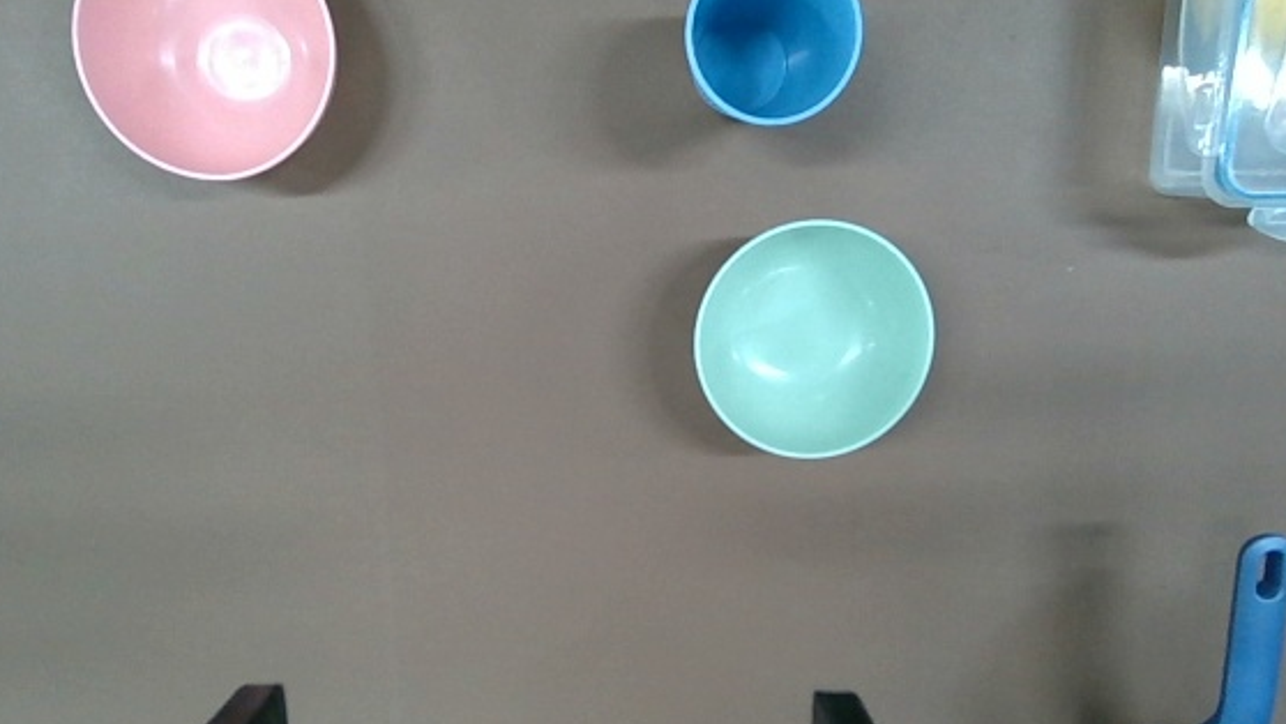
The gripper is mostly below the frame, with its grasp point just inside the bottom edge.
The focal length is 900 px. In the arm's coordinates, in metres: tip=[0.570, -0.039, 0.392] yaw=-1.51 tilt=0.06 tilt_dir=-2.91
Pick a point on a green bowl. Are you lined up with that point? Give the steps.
Green bowl: pixel (812, 335)
Going straight down, the gripper lands at: (586, 372)
Error right in the picture ≈ 0.141 m
Error up in the picture ≈ 0.021 m
Picture right, in the arm's axes = (cos(yaw), sin(yaw)) = (cos(-1.51), sin(-1.51)) = (0.061, -0.998)
Picture up, in the arm's axes = (-sin(yaw), cos(yaw)) = (0.998, 0.061)
Move = error right · picture right + error up · picture up = 0.141 · (0.061, -0.998) + 0.021 · (0.998, 0.061) = (0.030, -0.139) m
New position = tip + move = (0.570, -0.039) + (0.030, -0.139) = (0.600, -0.178) m
Length of the move = √(0.030² + (-0.139)²) = 0.142 m
Lined up (within 0.02 m)? 0.142 ≥ 0.02, so no
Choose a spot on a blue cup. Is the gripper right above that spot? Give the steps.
Blue cup: pixel (773, 31)
Going straight down, the gripper lands at: (586, 372)
Error right in the picture ≈ 0.110 m
Error up in the picture ≈ 0.198 m
Picture right, in the arm's axes = (cos(yaw), sin(yaw)) = (cos(-1.51), sin(-1.51)) = (0.061, -0.998)
Picture up, in the arm's axes = (-sin(yaw), cos(yaw)) = (0.998, 0.061)
Move = error right · picture right + error up · picture up = 0.110 · (0.061, -0.998) + 0.198 · (0.998, 0.061) = (0.204, -0.098) m
New position = tip + move = (0.570, -0.039) + (0.204, -0.098) = (0.774, -0.137) m
Length of the move = √(0.204² + (-0.098)²) = 0.226 m
Lined up (within 0.02 m)? 0.226 ≥ 0.02, so no
